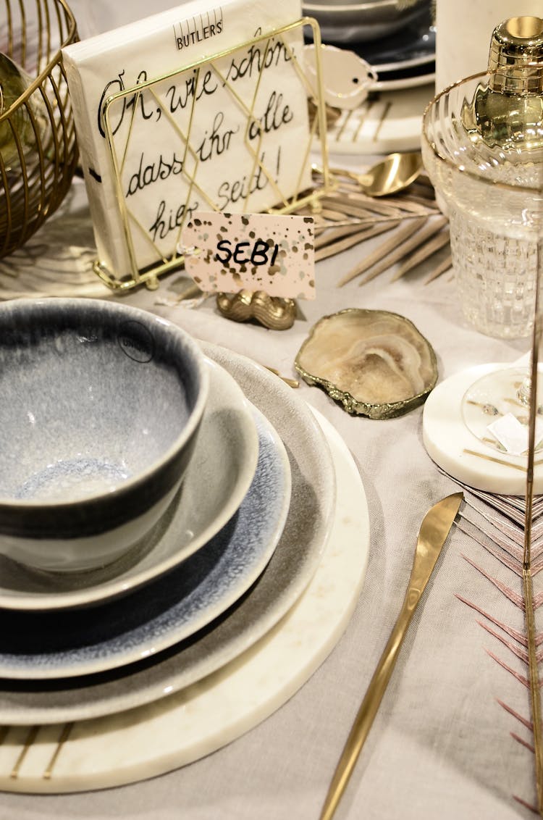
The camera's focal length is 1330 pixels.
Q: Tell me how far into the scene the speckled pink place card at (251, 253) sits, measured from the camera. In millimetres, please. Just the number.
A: 879
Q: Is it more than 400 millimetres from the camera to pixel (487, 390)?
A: Yes.
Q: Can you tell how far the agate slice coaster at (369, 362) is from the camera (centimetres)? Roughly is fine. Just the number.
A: 85
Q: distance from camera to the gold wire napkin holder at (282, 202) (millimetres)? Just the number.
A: 1003
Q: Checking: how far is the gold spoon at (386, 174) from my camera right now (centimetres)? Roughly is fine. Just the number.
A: 102
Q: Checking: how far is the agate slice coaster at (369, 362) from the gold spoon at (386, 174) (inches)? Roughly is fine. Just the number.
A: 9
